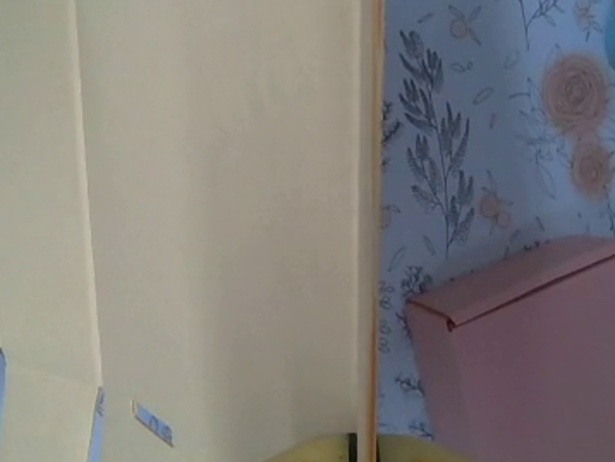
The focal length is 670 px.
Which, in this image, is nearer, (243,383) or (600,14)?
(243,383)

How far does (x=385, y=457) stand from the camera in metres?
0.082

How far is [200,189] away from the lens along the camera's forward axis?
0.426 feet

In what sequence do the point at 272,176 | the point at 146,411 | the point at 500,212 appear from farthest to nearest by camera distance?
the point at 500,212
the point at 146,411
the point at 272,176

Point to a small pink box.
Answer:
[538, 380]

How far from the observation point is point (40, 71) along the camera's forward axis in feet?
0.563

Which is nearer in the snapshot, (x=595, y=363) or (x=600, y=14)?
(x=595, y=363)

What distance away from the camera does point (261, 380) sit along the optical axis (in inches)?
4.74

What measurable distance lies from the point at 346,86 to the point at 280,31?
1.7cm

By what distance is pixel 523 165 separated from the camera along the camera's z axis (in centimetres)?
34.0

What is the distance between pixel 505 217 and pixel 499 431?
0.350 feet

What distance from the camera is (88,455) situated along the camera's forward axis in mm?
186

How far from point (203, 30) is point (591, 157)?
0.951 feet

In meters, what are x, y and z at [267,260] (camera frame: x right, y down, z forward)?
(-0.007, 0.005, 0.115)

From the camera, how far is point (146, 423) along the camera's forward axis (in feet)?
0.531

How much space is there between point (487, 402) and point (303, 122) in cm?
23.5

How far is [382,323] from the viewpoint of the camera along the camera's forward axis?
327 millimetres

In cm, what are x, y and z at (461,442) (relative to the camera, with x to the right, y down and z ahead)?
(7.3, 10.0, 31.4)
